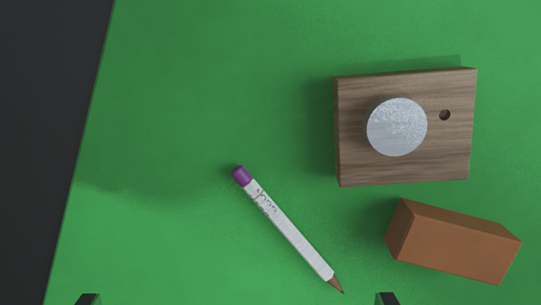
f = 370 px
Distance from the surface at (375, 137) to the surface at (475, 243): 82 millimeters
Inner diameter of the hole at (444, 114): 6 millimeters
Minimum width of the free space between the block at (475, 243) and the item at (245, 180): 35 millimeters
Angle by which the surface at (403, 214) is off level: 90 deg
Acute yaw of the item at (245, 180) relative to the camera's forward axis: 43 deg
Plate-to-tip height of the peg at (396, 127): 10 millimeters
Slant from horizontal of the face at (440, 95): 0 deg
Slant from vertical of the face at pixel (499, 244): 90 deg
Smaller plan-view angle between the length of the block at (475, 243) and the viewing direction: 79 deg
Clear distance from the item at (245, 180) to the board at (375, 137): 36 millimeters
